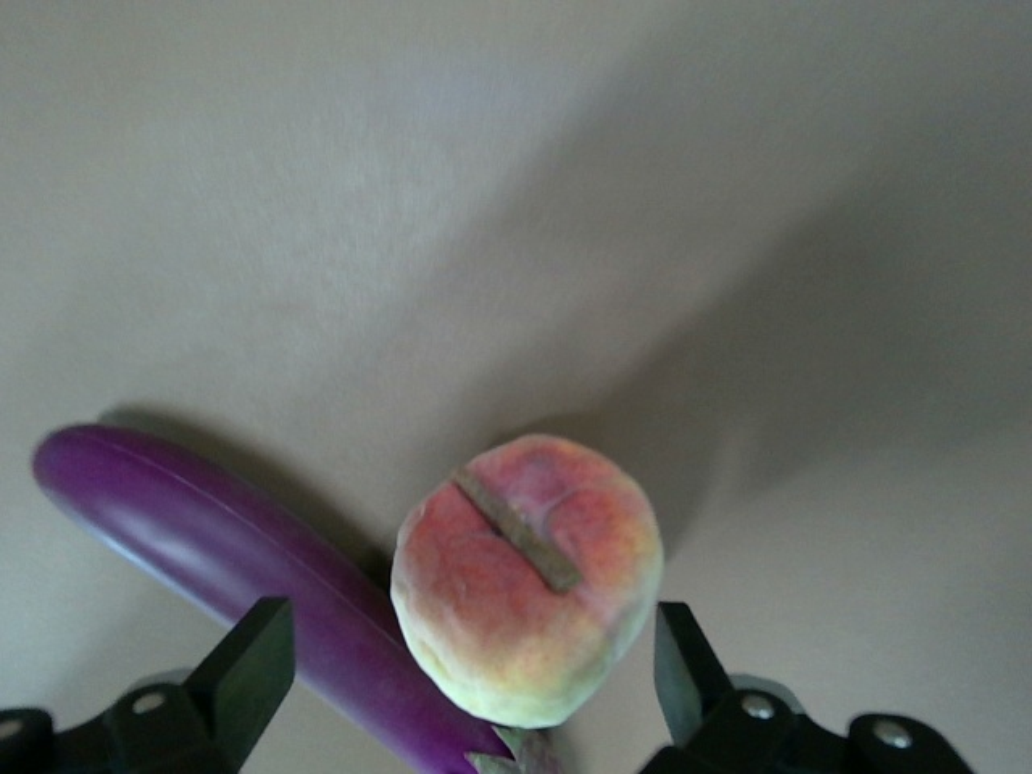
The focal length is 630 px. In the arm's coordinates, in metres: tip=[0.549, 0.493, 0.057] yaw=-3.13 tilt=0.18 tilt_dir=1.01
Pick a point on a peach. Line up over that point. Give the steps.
Peach: pixel (513, 649)
Where the gripper would land: (479, 616)
Offset right in the picture ≈ 0.011 m
Offset up in the picture ≈ 0.006 m, ignoring height (the point only appears below the landing spot because of the viewpoint)
Picture right, in the arm's axes = (cos(yaw), sin(yaw)) = (cos(-3.13), sin(-3.13)) = (-1.000, -0.012)
Picture up, in the arm's axes = (-sin(yaw), cos(yaw)) = (0.012, -1.000)
Move = offset right × picture right + offset up × picture up = 0.011 × (-1.000, -0.012) + 0.006 × (0.012, -1.000) = (-0.011, -0.006) m
New position = tip + move = (0.549, 0.493) + (-0.011, -0.006) = (0.538, 0.487) m
Length of the move = √((-0.011)² + (-0.006)²) = 0.013 m
Lined up before the move (within 0.02 m)? 0.013 < 0.02, so yes
